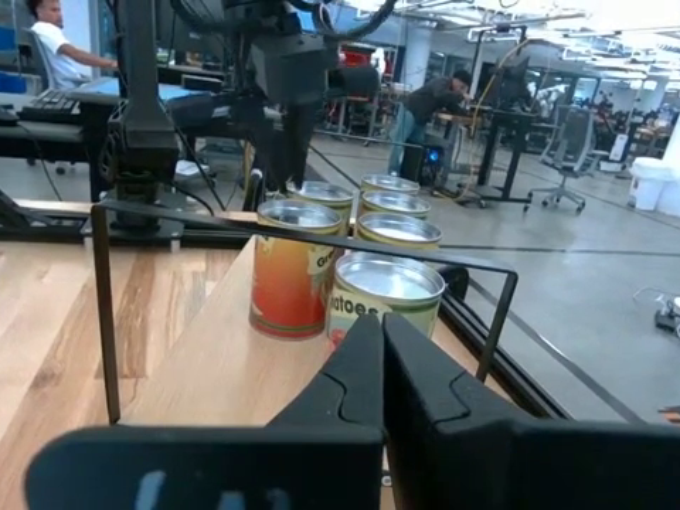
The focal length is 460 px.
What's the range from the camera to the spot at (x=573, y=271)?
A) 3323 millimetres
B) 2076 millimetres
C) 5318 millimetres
A) 3323 millimetres

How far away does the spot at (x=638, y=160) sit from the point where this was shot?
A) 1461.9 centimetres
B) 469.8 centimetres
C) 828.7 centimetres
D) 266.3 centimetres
B) 469.8 centimetres

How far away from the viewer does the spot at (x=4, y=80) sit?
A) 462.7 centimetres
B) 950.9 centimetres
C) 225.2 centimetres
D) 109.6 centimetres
A) 462.7 centimetres

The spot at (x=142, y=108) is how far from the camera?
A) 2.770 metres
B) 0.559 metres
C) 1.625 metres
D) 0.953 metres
B) 0.559 metres

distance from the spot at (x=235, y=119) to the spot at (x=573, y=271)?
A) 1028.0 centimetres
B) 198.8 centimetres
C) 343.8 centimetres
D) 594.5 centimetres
C) 343.8 centimetres

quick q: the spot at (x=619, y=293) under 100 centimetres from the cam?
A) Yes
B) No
B) No

